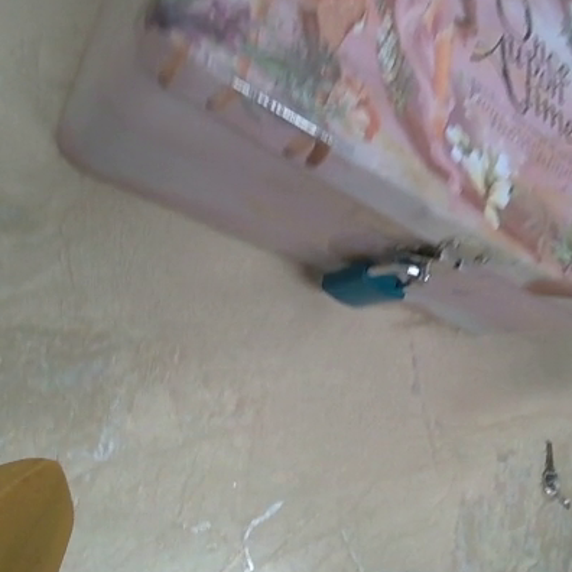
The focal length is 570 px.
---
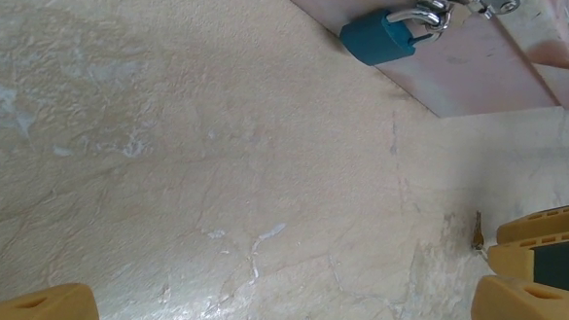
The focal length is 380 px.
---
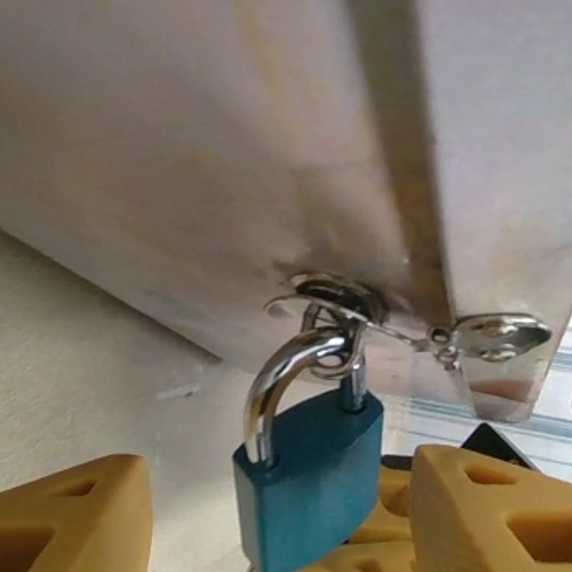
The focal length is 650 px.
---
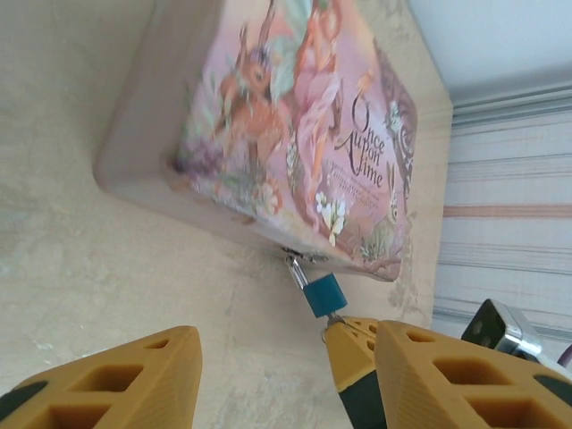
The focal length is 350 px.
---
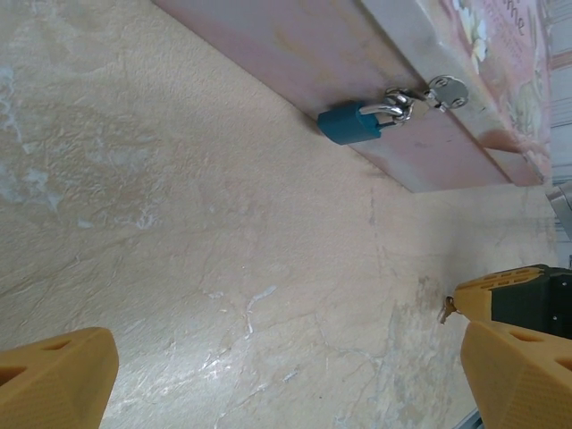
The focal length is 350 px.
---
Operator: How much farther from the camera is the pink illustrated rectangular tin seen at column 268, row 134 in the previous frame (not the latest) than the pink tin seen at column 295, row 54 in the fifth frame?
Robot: 1.2 inches
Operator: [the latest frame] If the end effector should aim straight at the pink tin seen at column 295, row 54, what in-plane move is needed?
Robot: right: 0.2 inches, up: 2.7 inches
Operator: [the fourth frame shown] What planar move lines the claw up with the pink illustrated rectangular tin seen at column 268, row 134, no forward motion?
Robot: left: 0.3 inches, up: 1.2 inches
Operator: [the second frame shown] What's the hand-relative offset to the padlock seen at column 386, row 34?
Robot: right: 1.7 inches, up: 1.9 inches, forward: 3.6 inches
